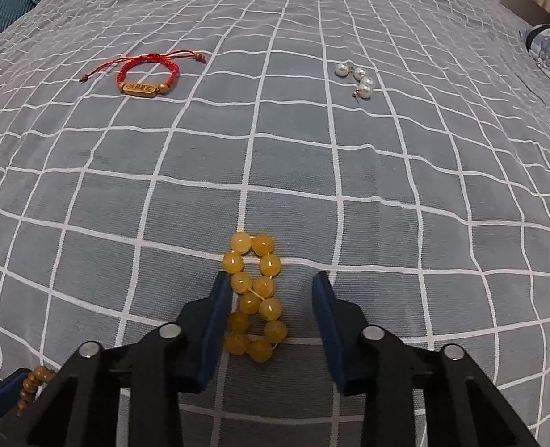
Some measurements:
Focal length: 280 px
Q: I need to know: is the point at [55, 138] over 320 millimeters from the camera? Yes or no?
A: No
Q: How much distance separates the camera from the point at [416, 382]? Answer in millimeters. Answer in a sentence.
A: The point at [416, 382] has a depth from the camera of 64 millimeters.
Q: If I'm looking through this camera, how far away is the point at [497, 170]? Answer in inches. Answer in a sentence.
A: Relative to the camera, the point at [497, 170] sits at a depth of 6.3 inches.
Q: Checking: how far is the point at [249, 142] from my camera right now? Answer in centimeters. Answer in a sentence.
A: The point at [249, 142] lies at roughly 15.5 centimeters from the camera.
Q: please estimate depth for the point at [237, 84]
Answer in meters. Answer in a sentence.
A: The range from the camera to the point at [237, 84] is 0.185 meters.
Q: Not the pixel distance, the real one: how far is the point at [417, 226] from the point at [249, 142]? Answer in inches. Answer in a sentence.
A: A straight line from the point at [417, 226] to the point at [249, 142] would be 4.2 inches long.
